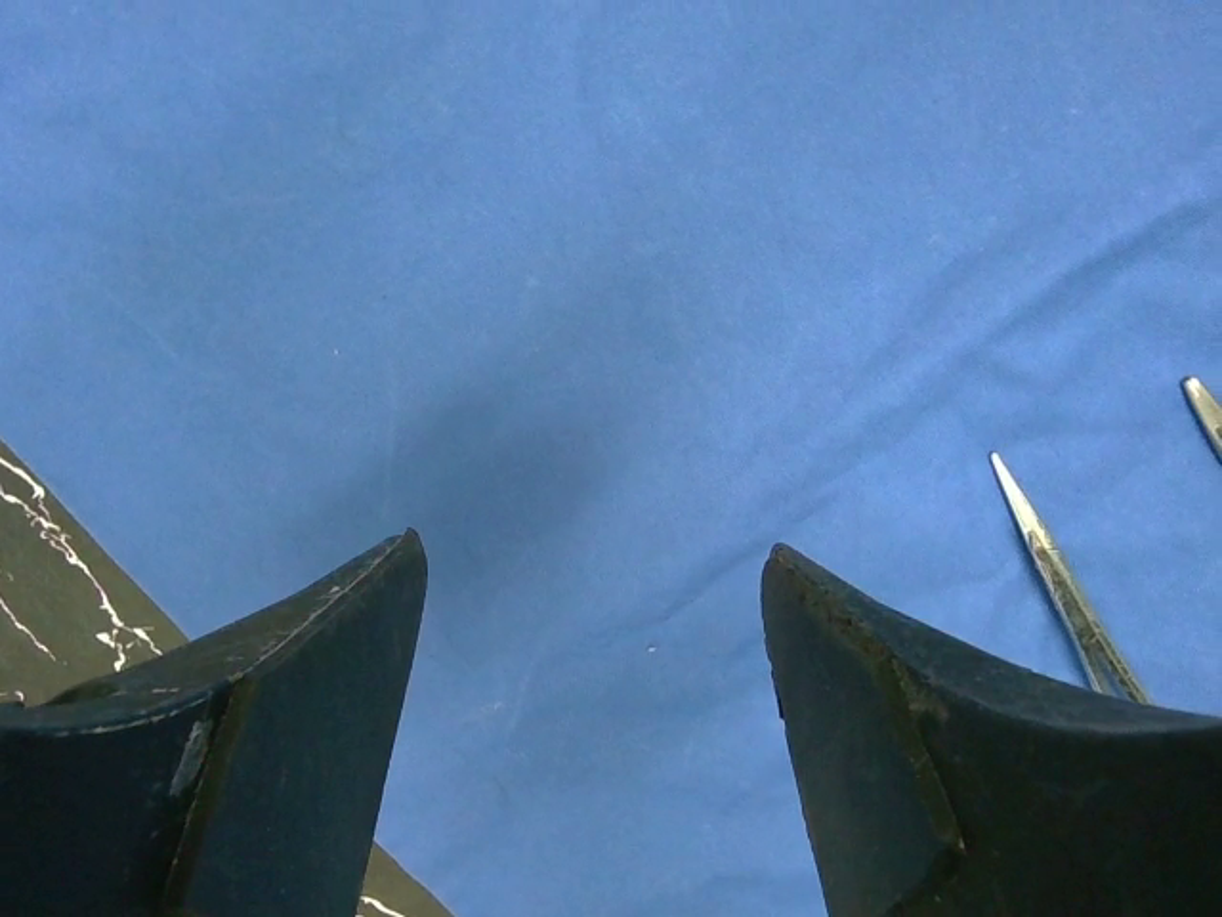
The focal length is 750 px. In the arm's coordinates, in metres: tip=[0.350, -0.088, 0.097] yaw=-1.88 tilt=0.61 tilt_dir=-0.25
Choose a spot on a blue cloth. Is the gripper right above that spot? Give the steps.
Blue cloth: pixel (617, 297)
Going straight down, the gripper lands at: (604, 459)
Gap right in the image ≈ 0.004 m
Gap up in the image ≈ 0.047 m
Image right, in the arm's axes = (cos(yaw), sin(yaw)) = (cos(-1.88), sin(-1.88)) = (-0.304, -0.953)
Image up, in the arm's axes = (-sin(yaw), cos(yaw)) = (0.953, -0.304)
Move = gap right · image right + gap up · image up = 0.004 · (-0.304, -0.953) + 0.047 · (0.953, -0.304) = (0.044, -0.018) m
Goal = tip + move = (0.350, -0.088) + (0.044, -0.018) = (0.394, -0.106) m
Distance to move = √(0.044² + (-0.018)²) = 0.048 m
Lined up (within 0.02 m)? 0.048 ≥ 0.02, so no
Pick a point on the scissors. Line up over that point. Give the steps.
Scissors: pixel (1110, 673)
Going straight down, the gripper lands at: (604, 459)
Gap right in the image ≈ 0.157 m
Gap up in the image ≈ -0.065 m
Image right, in the arm's axes = (cos(yaw), sin(yaw)) = (cos(-1.88), sin(-1.88)) = (-0.304, -0.953)
Image up, in the arm's axes = (-sin(yaw), cos(yaw)) = (0.953, -0.304)
Move = gap right · image right + gap up · image up = 0.157 · (-0.304, -0.953) + (-0.065) · (0.953, -0.304) = (-0.110, -0.130) m
Goal = tip + move = (0.350, -0.088) + (-0.110, -0.130) = (0.240, -0.218) m
Distance to move = √((-0.110)² + (-0.130)²) = 0.170 m
Lined up before the move (within 0.02 m)? 0.170 ≥ 0.02, so no
